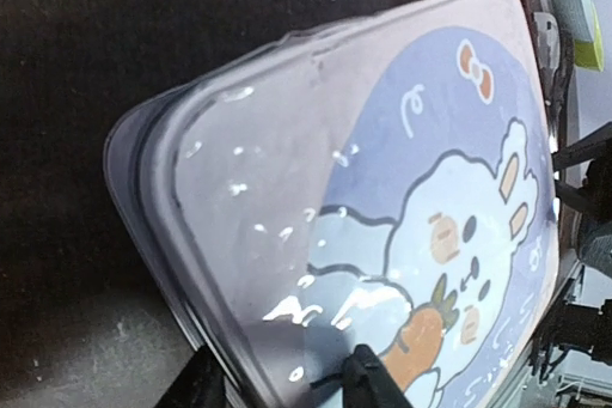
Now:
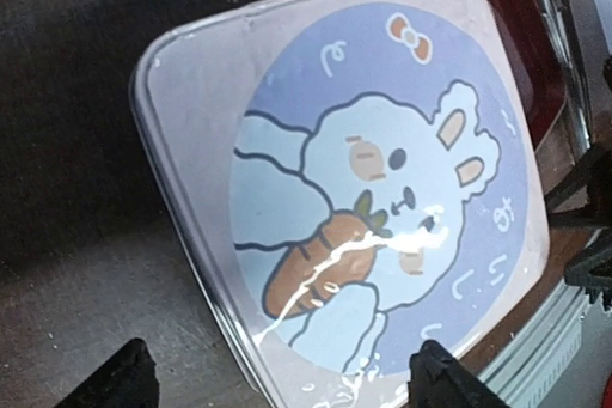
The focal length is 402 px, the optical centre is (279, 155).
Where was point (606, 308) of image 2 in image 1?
[540, 381]
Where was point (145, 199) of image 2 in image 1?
hidden
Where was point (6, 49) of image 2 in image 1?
out of view
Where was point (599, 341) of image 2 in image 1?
out of view
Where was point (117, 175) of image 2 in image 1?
hidden
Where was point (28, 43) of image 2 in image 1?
out of view
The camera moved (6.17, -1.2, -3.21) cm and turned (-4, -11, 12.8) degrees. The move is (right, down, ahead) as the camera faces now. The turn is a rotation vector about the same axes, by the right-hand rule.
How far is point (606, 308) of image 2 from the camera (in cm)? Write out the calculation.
In image 1: (540, 381)
Lens distortion: too large to triangulate
Depth ≈ 40.8 cm
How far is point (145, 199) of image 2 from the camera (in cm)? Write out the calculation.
In image 1: hidden, so can't triangulate
Depth ≈ 17.3 cm
